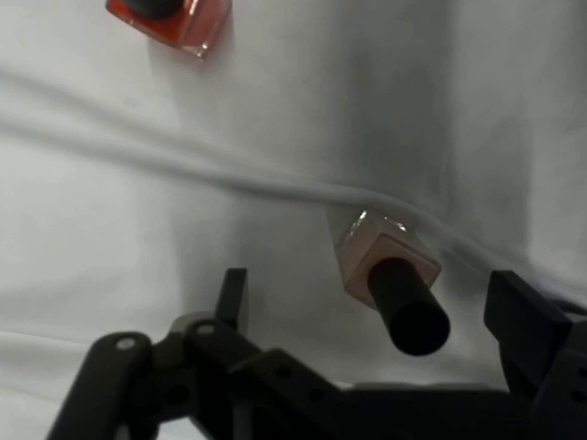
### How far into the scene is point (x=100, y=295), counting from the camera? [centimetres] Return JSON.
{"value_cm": 20.9}

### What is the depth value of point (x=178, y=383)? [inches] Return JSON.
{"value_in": 4.4}

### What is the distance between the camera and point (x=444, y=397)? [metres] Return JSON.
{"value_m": 0.094}

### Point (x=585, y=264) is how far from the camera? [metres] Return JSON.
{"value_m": 0.201}

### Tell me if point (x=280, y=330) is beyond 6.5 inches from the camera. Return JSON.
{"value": true}

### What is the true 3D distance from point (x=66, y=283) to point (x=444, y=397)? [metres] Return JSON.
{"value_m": 0.180}

